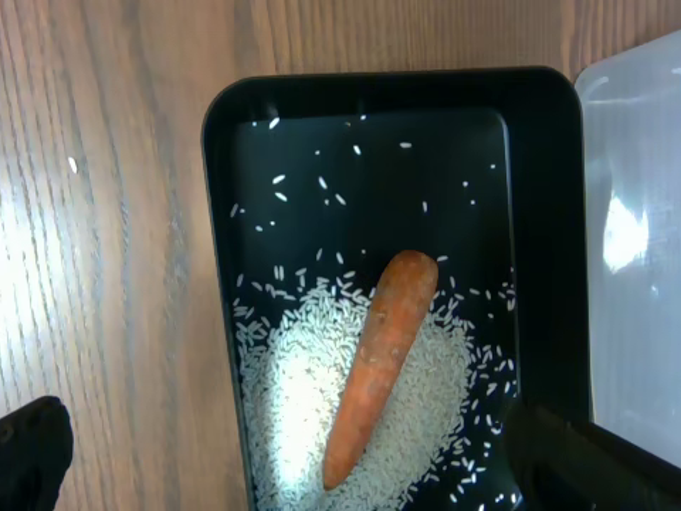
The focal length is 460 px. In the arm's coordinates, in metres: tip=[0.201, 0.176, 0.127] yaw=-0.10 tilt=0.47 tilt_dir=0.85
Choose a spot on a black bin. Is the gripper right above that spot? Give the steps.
Black bin: pixel (536, 169)
Spot straight below the gripper: (200, 301)
Gap right in the picture ≈ 0.176 m
Gap up in the picture ≈ 0.070 m
Picture right, in the arm's axes = (cos(yaw), sin(yaw)) = (cos(-0.10), sin(-0.10)) = (0.995, -0.100)
Picture up, in the arm's axes = (-sin(yaw), cos(yaw)) = (0.100, 0.995)
Move = gap right × picture right + gap up × picture up = 0.176 × (0.995, -0.100) + 0.070 × (0.100, 0.995) = (0.182, 0.052) m
Goal = tip + move = (0.201, 0.176) + (0.182, 0.052) = (0.383, 0.228) m
Length of the move = √(0.182² + 0.052²) = 0.189 m
Lined up (within 0.02 m)? 0.189 ≥ 0.02, so no
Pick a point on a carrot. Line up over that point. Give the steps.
Carrot: pixel (378, 361)
Spot straight below the gripper: (200, 301)
Gap right in the picture ≈ 0.082 m
Gap up in the picture ≈ -0.028 m
Picture right, in the arm's axes = (cos(yaw), sin(yaw)) = (cos(-0.10), sin(-0.10)) = (0.995, -0.100)
Picture up, in the arm's axes = (-sin(yaw), cos(yaw)) = (0.100, 0.995)
Move = gap right × picture right + gap up × picture up = 0.082 × (0.995, -0.100) + (-0.028) × (0.100, 0.995) = (0.079, -0.036) m
Goal = tip + move = (0.201, 0.176) + (0.079, -0.036) = (0.280, 0.140) m
Length of the move = √(0.079² + (-0.036)²) = 0.087 m
Lined up before moving (within 0.02 m)? 0.087 ≥ 0.02, so no
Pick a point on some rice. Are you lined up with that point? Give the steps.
Rice: pixel (294, 412)
Spot straight below the gripper: (200, 301)
Gap right in the picture ≈ 0.047 m
Gap up in the picture ≈ -0.060 m
Picture right, in the arm's axes = (cos(yaw), sin(yaw)) = (cos(-0.10), sin(-0.10)) = (0.995, -0.100)
Picture up, in the arm's axes = (-sin(yaw), cos(yaw)) = (0.100, 0.995)
Move = gap right × picture right + gap up × picture up = 0.047 × (0.995, -0.100) + (-0.060) × (0.100, 0.995) = (0.041, -0.064) m
Goal = tip + move = (0.201, 0.176) + (0.041, -0.064) = (0.242, 0.112) m
Length of the move = √(0.041² + (-0.064)²) = 0.076 m
Lined up (within 0.02 m)? 0.076 ≥ 0.02, so no
